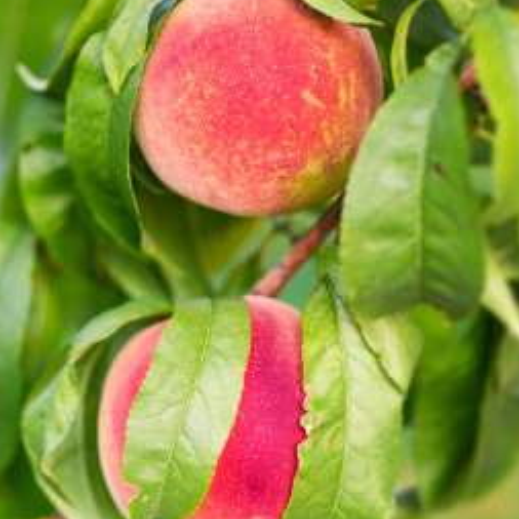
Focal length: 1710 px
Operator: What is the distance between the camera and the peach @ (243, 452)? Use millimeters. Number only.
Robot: 452
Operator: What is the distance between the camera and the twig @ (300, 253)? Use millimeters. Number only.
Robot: 486
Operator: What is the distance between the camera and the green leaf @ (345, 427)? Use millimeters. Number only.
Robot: 443
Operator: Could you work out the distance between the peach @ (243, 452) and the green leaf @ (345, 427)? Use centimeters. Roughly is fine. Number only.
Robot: 3
